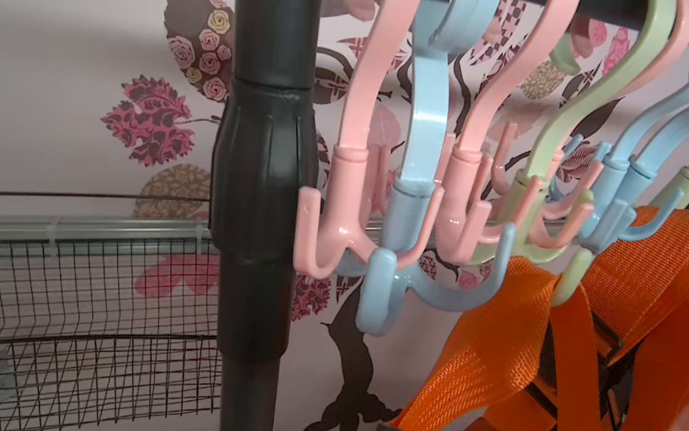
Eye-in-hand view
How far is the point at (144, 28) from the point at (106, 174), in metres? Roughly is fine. 0.14 m
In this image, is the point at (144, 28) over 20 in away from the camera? no
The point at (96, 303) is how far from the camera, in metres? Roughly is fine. 0.51 m
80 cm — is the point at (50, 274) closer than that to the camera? yes
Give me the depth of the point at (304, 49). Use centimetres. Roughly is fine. 12 cm
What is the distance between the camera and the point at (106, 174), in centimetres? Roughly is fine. 45 cm
